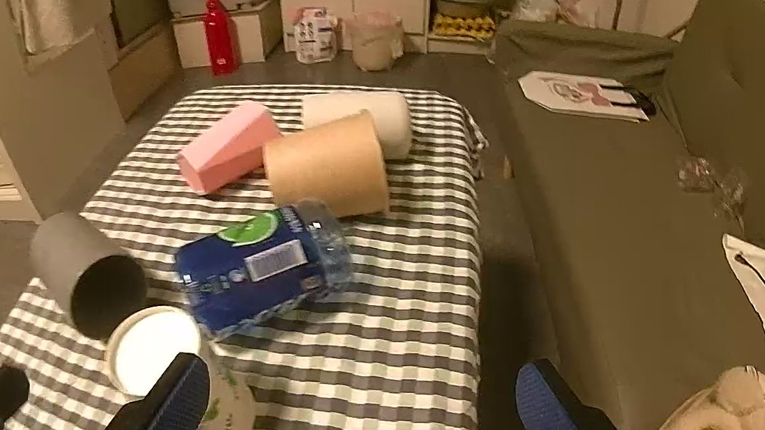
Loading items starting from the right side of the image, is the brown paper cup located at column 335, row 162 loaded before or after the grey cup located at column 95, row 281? before
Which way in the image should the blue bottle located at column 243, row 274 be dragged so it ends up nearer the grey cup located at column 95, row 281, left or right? left
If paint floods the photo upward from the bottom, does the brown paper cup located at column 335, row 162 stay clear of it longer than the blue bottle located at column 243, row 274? yes
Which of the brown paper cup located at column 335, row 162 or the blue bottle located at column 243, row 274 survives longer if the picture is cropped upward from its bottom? the brown paper cup
